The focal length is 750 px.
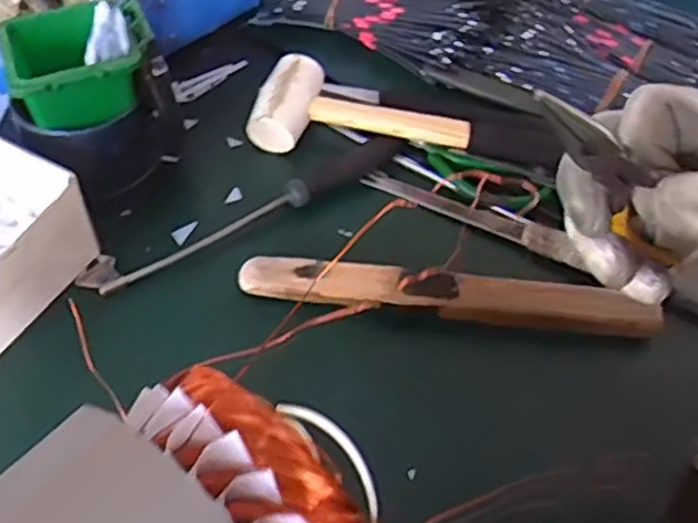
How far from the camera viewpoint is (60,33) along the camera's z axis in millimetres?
519

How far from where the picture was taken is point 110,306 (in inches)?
19.90

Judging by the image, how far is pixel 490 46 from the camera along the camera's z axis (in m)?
0.668

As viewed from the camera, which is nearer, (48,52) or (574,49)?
(48,52)

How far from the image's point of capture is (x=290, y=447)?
27.1cm

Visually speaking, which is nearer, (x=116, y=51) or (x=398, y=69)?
(x=116, y=51)

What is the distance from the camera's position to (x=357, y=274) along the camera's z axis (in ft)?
1.681

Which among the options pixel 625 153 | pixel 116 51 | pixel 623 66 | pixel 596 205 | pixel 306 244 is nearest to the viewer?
pixel 625 153

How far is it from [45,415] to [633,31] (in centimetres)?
58.8

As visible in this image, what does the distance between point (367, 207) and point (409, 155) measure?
0.212 feet

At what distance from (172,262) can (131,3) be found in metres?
0.188

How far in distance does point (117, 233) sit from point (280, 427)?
0.319m

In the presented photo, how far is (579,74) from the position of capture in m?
0.638

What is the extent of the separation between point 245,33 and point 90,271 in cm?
30.0

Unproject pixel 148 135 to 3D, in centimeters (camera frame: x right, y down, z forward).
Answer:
(-16.0, -10.1, 58.4)

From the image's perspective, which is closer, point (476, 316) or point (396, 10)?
point (476, 316)

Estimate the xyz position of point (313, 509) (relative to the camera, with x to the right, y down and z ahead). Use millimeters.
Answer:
(-12, 83, 263)

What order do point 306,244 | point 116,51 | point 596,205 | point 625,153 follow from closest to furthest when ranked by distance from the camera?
point 625,153 < point 596,205 < point 116,51 < point 306,244

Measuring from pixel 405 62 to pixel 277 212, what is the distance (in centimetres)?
20.3

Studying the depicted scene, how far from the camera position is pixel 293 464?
0.267 metres

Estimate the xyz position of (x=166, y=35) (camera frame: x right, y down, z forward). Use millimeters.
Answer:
(-166, -205, 654)

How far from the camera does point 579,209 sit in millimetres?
285

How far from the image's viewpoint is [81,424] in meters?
0.253
